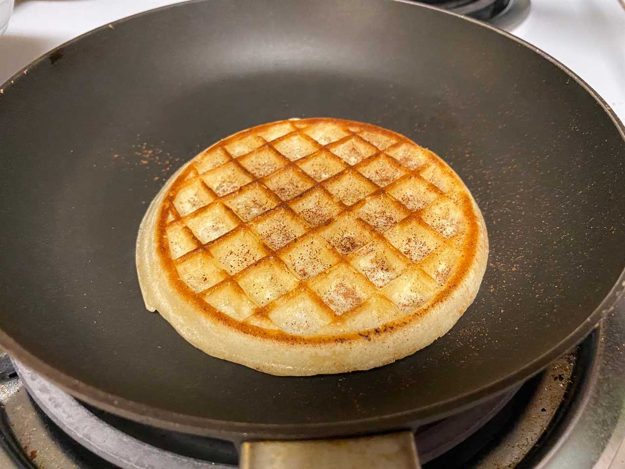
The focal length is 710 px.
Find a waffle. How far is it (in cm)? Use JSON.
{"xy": [312, 248], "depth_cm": 24.7}
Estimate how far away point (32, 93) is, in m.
0.277
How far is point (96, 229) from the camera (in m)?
0.265
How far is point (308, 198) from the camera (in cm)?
26.3
